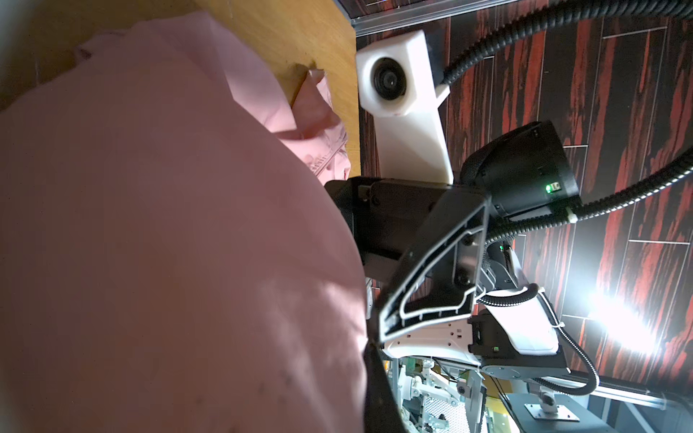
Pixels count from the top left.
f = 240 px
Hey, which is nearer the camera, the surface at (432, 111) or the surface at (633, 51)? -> surface at (432, 111)
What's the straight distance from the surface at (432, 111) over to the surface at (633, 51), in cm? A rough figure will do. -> 79
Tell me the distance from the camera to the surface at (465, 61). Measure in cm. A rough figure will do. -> 13
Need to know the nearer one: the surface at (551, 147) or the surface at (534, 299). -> surface at (551, 147)
